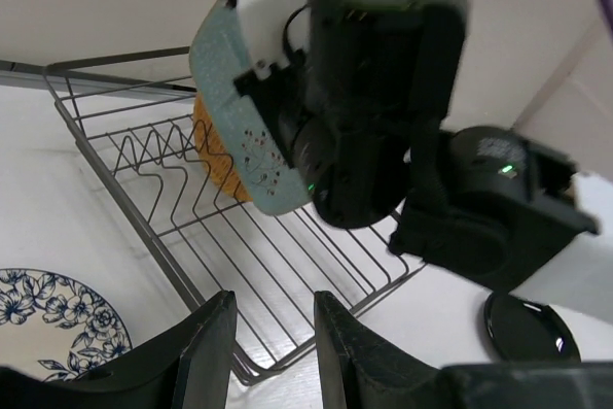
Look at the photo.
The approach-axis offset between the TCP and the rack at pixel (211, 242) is 235 millimetres.
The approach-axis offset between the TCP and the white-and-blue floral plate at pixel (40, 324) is 102 millimetres.
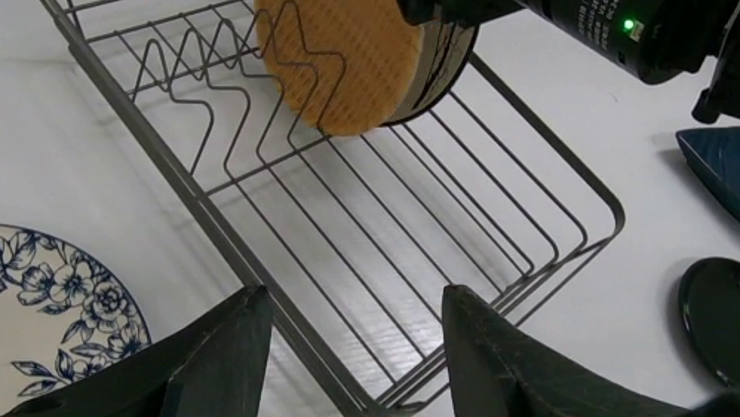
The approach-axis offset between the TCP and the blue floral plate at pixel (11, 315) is 101 millimetres.
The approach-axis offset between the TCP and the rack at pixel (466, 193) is 271 millimetres.
